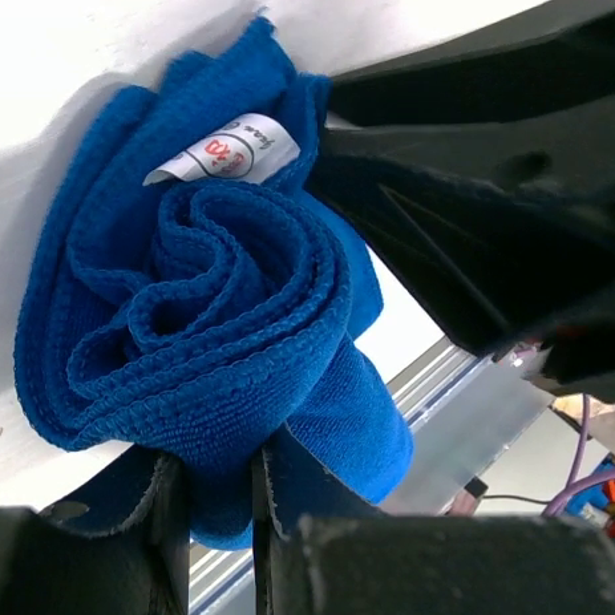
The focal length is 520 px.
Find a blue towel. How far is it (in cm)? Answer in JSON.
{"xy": [193, 311], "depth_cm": 10.6}
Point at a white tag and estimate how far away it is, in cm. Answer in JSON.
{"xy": [253, 145], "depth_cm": 12.2}
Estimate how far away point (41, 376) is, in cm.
11.5
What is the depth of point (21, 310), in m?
0.117
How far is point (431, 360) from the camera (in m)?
0.376
